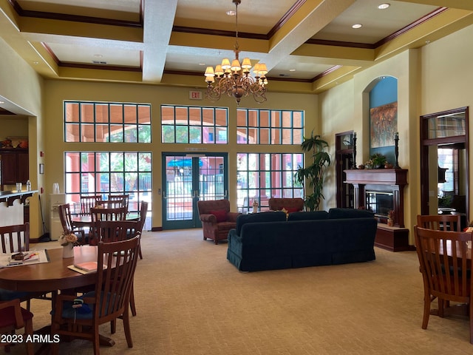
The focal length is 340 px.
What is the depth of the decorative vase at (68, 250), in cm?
328.9
